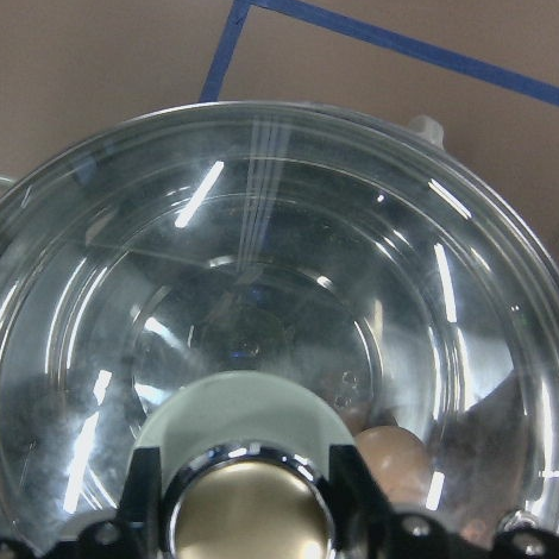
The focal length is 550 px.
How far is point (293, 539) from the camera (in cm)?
12.9
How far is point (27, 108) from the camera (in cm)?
32.9
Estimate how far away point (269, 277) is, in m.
0.248
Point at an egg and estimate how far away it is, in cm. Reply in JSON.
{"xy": [396, 457], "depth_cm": 23.5}
